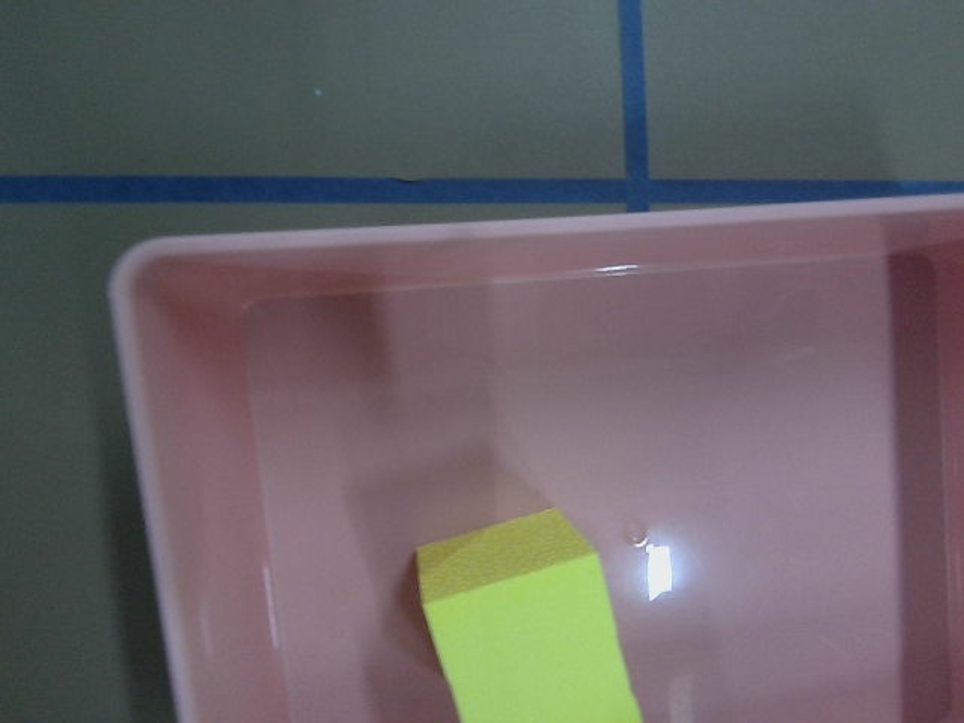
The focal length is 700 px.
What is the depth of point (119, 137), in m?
0.26
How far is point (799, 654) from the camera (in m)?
0.30
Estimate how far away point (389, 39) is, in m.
0.27
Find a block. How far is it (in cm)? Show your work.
Position in the image: (517, 609)
Edges: (439, 657), (610, 611)
Size in pixels = sqrt((610 - 439)**2 + (657 - 611)**2) = 177 px
Real size ~ 5.7 cm
Depth = focal length * real size / size in pixels = 700 * 5.7 / 177 = 22.5 cm
